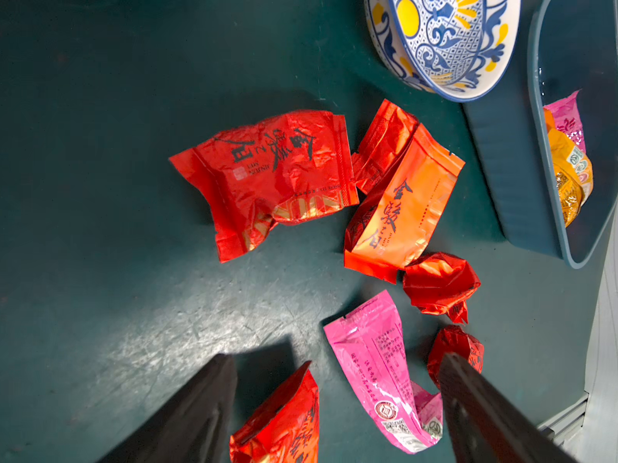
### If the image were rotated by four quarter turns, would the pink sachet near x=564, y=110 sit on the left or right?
right

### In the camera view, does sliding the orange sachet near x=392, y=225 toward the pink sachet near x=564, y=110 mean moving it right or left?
right

